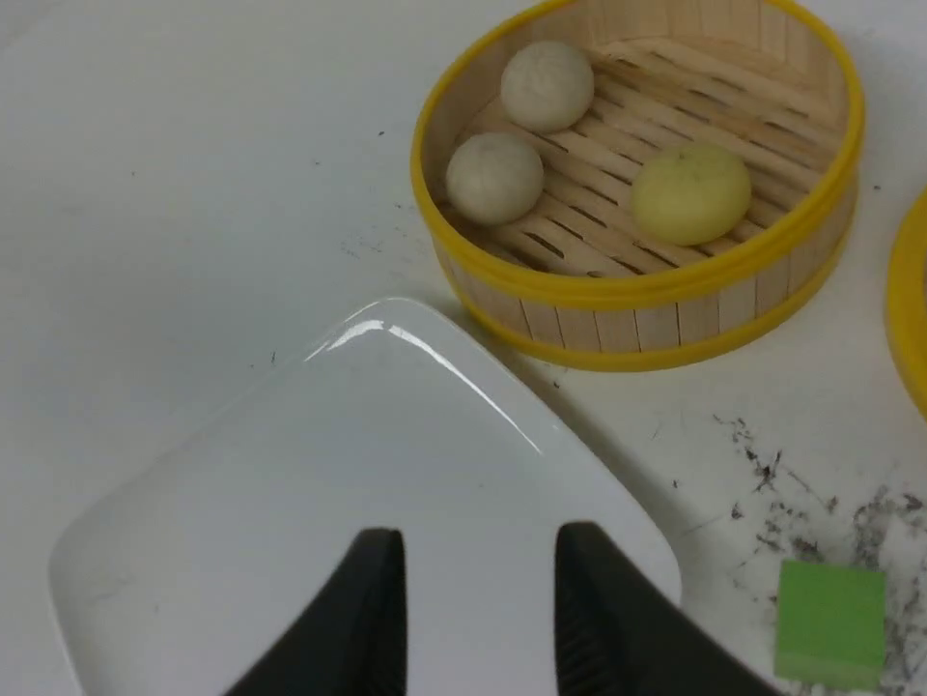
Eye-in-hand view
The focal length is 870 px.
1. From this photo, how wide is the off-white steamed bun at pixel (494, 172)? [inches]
2.0 in
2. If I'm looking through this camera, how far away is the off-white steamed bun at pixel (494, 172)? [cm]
44.4 cm
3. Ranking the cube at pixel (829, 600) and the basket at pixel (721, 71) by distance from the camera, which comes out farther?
The basket
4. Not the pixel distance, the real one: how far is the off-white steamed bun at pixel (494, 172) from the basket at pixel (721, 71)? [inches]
5.8 in
